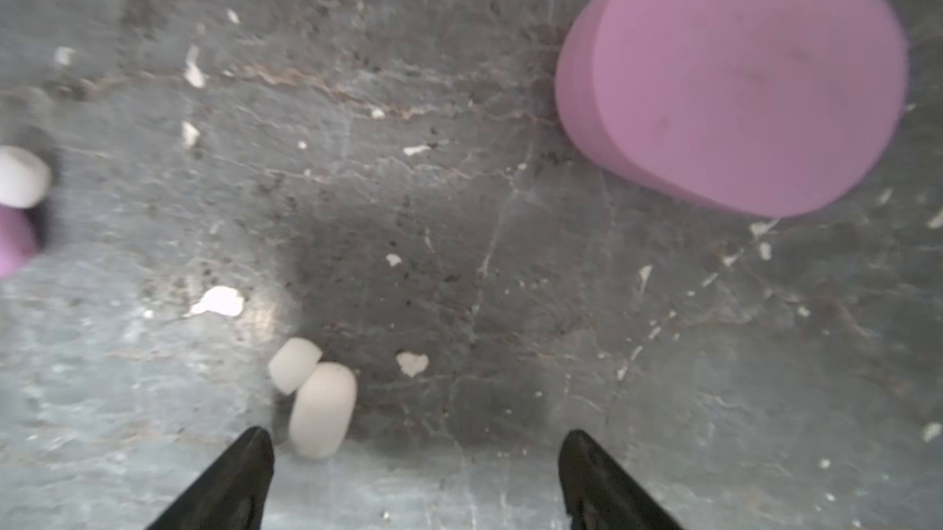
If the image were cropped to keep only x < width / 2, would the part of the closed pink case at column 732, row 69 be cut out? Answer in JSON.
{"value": "yes"}
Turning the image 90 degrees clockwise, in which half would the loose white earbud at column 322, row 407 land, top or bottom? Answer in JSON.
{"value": "top"}
